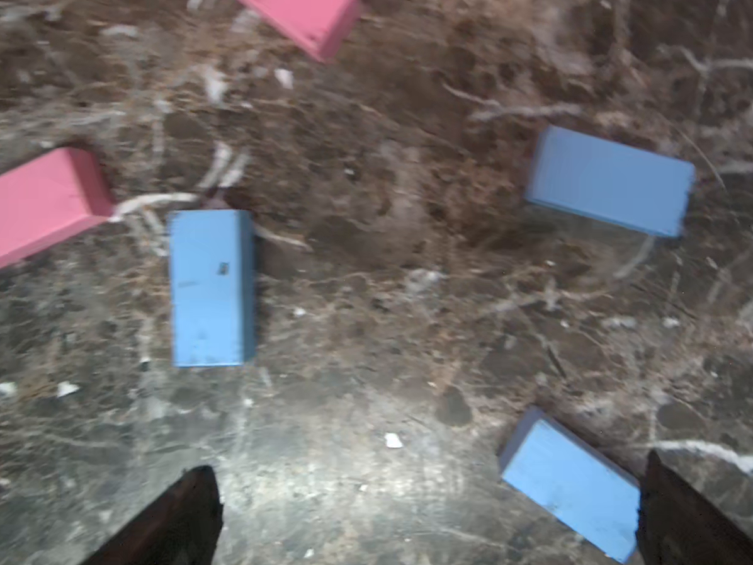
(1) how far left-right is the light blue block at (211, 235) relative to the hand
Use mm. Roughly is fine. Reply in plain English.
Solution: 88 millimetres to the left or so.
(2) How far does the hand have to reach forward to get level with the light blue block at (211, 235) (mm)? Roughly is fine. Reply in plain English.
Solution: Around 93 millimetres to go.
